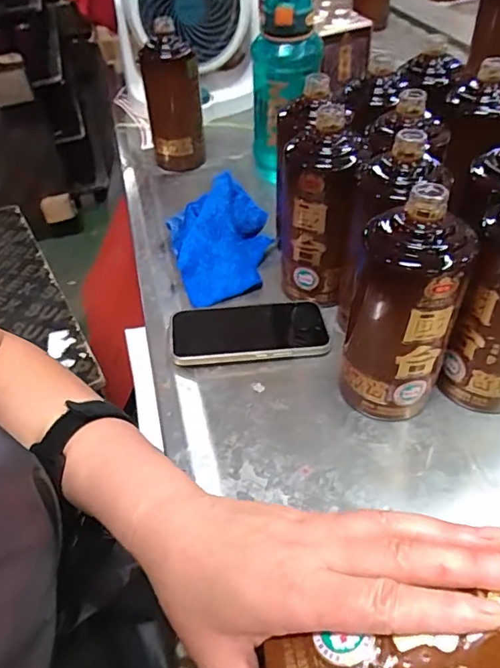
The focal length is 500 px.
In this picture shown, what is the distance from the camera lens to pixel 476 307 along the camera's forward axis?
0.386 metres

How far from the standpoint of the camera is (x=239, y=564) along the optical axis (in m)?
0.229

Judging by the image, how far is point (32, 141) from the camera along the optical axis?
1.742 m

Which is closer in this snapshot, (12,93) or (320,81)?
(320,81)

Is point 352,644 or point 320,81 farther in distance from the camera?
point 320,81

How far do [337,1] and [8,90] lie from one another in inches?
43.85

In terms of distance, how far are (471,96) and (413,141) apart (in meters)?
0.175

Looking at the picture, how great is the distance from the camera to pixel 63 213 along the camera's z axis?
180.4 cm

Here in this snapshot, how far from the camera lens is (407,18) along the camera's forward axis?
1.173 meters

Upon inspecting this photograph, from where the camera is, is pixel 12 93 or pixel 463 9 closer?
pixel 463 9

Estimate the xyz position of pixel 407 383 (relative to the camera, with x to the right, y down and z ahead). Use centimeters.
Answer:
(12.6, 4.0, 40.4)

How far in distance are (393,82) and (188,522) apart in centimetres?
50.6

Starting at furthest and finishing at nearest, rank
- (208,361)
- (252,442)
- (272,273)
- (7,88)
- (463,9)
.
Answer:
(7,88) → (463,9) → (272,273) → (208,361) → (252,442)

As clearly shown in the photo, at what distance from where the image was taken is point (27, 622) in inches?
8.72

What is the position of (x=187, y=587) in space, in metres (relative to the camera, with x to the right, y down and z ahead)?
(-0.031, 0.123, 0.238)

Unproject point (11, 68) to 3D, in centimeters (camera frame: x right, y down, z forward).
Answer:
(-73.2, -81.2, 154.9)

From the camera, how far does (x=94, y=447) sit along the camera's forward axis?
308 mm

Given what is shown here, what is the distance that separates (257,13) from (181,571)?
906 millimetres

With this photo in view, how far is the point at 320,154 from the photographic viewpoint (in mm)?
452

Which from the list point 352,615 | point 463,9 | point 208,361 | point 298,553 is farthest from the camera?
point 463,9

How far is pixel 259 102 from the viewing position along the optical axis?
28.70 inches

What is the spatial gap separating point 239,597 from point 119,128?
86.6 cm

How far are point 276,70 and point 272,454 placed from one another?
1.707 ft
